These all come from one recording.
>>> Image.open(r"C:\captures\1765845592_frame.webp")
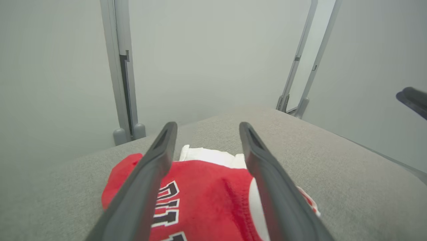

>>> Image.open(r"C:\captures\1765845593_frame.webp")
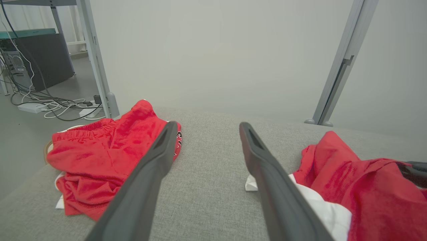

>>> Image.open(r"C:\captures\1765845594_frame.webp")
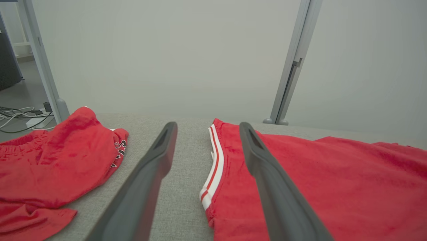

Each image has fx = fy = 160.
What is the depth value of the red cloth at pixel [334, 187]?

227 mm

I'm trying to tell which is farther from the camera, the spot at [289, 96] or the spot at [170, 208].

The spot at [289, 96]

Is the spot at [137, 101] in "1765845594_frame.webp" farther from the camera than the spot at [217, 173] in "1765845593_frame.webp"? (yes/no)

Yes

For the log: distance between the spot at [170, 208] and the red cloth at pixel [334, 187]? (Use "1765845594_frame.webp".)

226 mm

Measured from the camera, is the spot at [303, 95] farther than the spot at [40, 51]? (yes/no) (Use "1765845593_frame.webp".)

No

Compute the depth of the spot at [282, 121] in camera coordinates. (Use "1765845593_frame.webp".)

415 mm

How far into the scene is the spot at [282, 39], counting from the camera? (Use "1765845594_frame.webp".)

575 mm

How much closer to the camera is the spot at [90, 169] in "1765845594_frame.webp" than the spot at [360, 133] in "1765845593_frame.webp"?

153 mm

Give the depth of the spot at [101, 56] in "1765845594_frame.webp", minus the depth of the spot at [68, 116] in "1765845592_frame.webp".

183 mm

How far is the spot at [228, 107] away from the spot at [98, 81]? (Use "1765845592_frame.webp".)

565 mm

